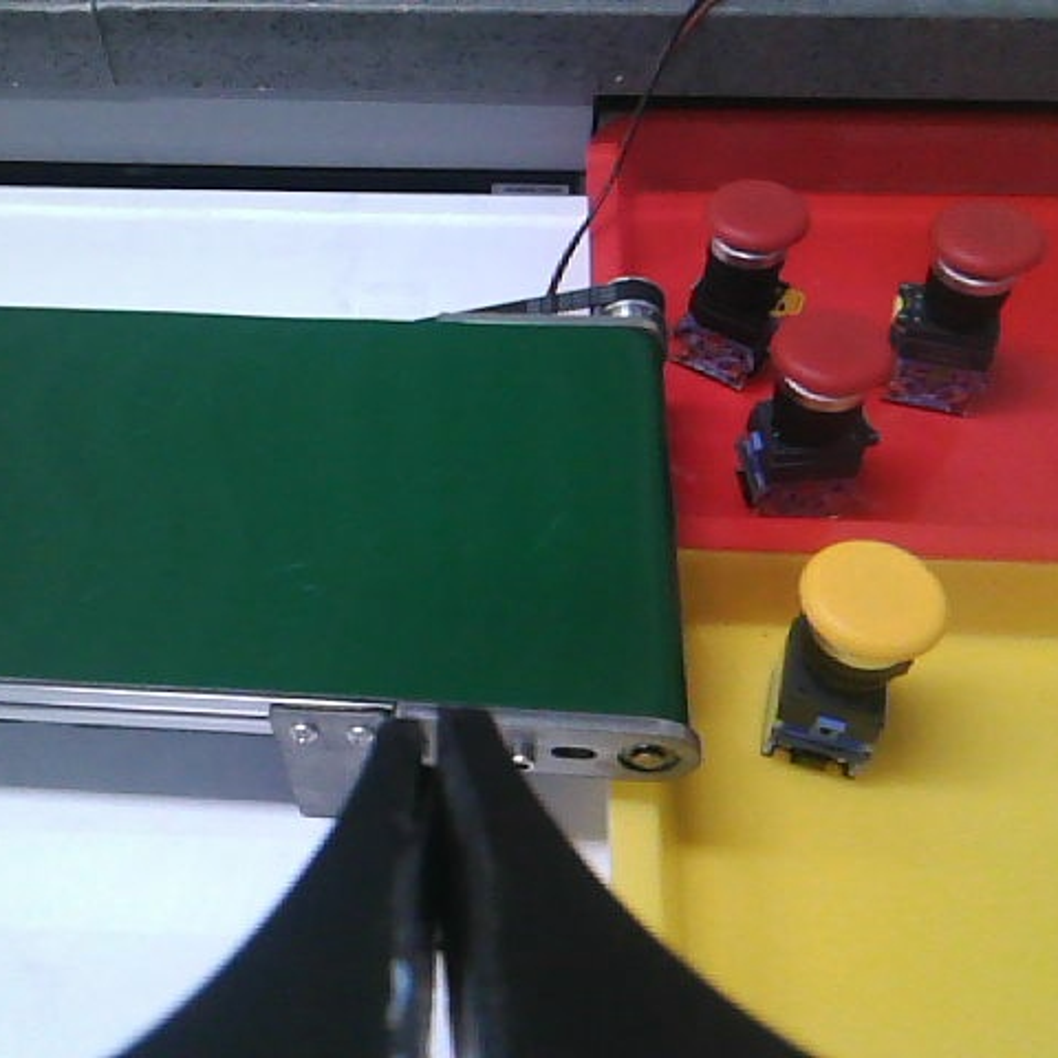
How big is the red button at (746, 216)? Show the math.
Actual size ~ 3.5 cm
Opposite edges: (708, 216), (807, 216)
Apparent size = 807 - 708 = 99 px
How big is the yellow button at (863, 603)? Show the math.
Actual size ~ 3.6 cm
Opposite edges: (803, 603), (944, 603)
Apparent size = 944 - 803 = 141 px
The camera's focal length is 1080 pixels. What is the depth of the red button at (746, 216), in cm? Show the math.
Distance from the camera = focal length * actual size / apparent size = 1080 * 3.5 / 99 = 38.2 cm
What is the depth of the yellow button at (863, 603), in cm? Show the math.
Distance from the camera = focal length * actual size / apparent size = 1080 * 3.6 / 141 = 27.6 cm
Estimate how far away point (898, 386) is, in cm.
42.7
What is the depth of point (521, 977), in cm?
6.8
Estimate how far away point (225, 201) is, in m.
0.547
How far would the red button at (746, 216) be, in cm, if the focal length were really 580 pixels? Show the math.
Distance from the camera = focal length * actual size / apparent size = 580 * 3.5 / 99 = 20.5 cm
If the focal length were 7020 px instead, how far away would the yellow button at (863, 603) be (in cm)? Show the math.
Distance from the camera = focal length * actual size / apparent size = 7020 * 3.6 / 141 = 179.2 cm
